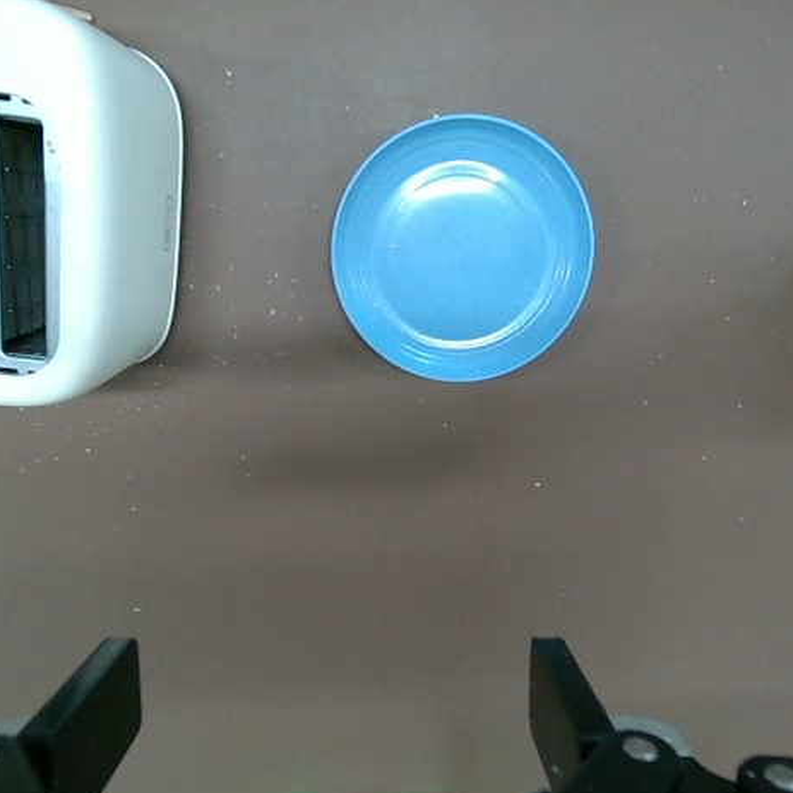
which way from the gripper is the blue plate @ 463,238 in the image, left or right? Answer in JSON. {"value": "right"}
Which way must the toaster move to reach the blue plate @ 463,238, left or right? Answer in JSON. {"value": "right"}
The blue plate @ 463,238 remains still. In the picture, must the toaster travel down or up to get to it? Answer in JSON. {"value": "down"}
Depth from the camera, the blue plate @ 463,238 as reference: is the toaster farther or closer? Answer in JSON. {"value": "closer"}
